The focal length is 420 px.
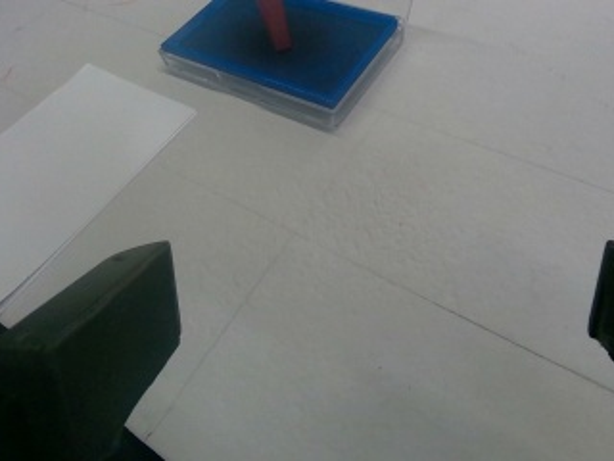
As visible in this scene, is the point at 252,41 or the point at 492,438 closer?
the point at 492,438

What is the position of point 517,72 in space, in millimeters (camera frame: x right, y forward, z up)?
(127, 240, 96)

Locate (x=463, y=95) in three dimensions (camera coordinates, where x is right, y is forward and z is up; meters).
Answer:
(0.092, 0.237, 0.080)

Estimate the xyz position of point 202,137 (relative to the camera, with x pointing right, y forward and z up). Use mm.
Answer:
(-61, 254, 55)

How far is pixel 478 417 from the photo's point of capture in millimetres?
153

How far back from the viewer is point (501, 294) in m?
0.175

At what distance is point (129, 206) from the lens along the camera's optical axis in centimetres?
23.6

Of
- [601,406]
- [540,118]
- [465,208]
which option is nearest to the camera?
[601,406]

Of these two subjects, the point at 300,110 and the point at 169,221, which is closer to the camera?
the point at 169,221

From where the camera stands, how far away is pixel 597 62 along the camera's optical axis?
234mm

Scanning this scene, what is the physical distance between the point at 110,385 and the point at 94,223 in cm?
18.5

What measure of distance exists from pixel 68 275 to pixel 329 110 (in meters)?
0.159

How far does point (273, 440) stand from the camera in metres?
0.162

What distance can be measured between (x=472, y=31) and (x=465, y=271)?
17.4 centimetres

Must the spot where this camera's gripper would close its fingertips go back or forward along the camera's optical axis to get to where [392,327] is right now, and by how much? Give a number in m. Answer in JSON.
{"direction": "forward", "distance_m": 0.065}

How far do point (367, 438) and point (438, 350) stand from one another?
45mm

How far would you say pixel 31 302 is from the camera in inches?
8.45

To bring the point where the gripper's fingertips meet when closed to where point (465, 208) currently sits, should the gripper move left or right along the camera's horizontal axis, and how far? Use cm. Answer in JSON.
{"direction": "right", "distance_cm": 5.9}

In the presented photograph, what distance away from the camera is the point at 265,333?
0.607 ft

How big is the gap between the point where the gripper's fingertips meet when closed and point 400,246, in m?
0.087

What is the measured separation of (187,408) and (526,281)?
6.06 inches

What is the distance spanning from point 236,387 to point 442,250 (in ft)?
0.355

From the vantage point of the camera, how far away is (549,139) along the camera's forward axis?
0.212 metres

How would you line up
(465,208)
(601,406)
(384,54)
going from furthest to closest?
1. (384,54)
2. (465,208)
3. (601,406)

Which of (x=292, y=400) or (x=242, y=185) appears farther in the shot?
(x=242, y=185)

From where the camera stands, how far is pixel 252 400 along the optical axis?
6.75 inches

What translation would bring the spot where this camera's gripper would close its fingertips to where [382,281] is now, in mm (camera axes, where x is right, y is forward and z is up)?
(16, 76, -17)
